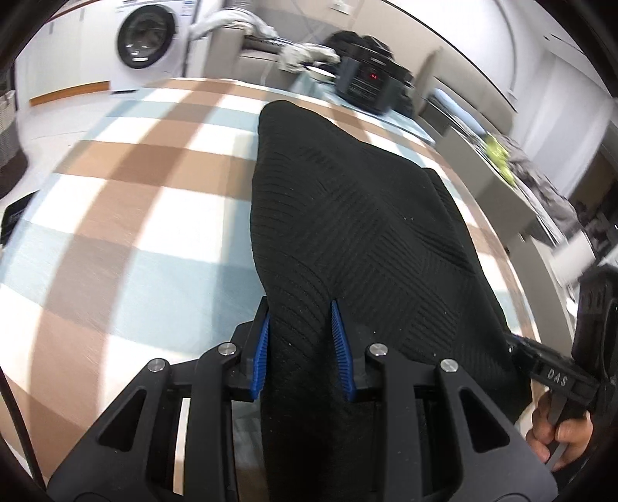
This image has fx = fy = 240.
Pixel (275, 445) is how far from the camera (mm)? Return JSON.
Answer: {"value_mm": 76}
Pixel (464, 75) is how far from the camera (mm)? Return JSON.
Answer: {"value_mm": 2005}
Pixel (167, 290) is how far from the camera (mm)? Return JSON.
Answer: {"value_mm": 140}
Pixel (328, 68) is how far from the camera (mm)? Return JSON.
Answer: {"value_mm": 1141}
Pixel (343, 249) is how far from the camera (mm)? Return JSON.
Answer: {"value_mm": 137}
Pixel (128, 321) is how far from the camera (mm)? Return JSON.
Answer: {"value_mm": 116}
